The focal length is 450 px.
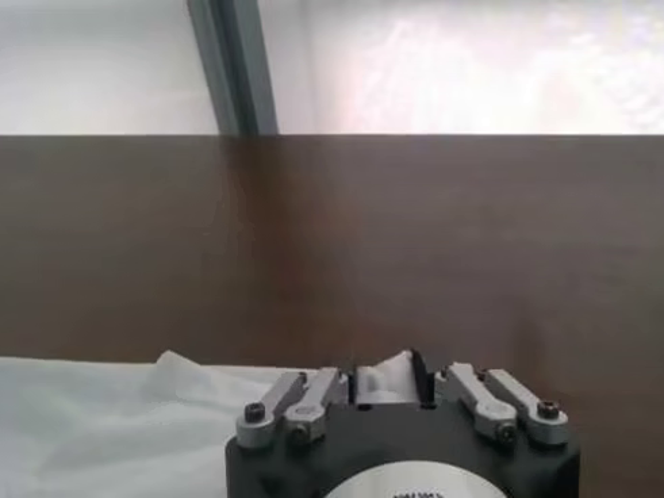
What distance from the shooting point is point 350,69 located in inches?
26.15

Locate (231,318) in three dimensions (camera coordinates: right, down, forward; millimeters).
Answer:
(-67, 48, 309)

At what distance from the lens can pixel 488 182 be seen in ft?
1.408

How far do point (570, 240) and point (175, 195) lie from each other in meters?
0.372

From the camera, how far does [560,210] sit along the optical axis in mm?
381

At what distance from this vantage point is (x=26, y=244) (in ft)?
1.378

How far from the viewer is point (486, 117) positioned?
0.651 m

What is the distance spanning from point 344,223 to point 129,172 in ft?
0.908

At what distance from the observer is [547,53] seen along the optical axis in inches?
23.48

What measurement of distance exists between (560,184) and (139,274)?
1.264 feet

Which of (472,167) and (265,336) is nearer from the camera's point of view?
(265,336)

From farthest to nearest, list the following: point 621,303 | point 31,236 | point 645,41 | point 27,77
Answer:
1. point 27,77
2. point 645,41
3. point 31,236
4. point 621,303

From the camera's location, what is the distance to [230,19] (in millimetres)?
671

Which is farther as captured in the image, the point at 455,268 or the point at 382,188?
the point at 382,188

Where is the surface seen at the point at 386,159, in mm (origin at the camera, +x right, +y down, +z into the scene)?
(60, -98, 488)

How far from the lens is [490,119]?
2.137ft

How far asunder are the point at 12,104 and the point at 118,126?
178 millimetres

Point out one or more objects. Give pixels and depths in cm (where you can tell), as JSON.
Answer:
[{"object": "table", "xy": [471, 230], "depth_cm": 36.9}, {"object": "T-shirt", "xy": [80, 413]}]
